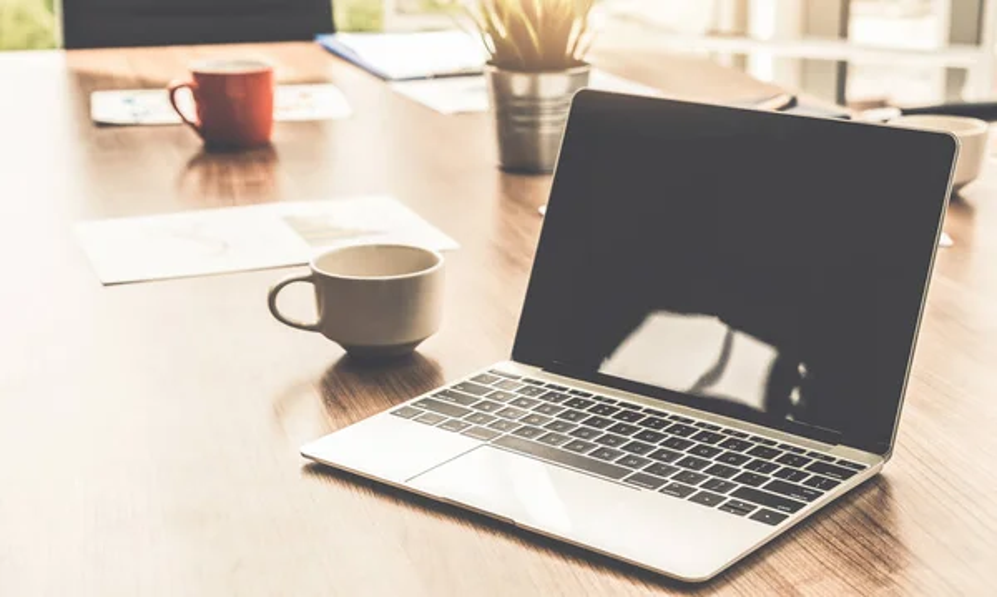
The span of the white paper at (246, 236) along its longest direction is one foot.
The estimate for the length of the laptop keyboard is one foot.
In the depth comparison of the white paper at (246, 236) and the laptop keyboard, the closer one is the laptop keyboard.
Of the pair the white ceramic mug at (373, 298) and the metal plant pot, the one farther out is the metal plant pot.
The open laptop at (687, 336) appears at a camera distance of four feet.
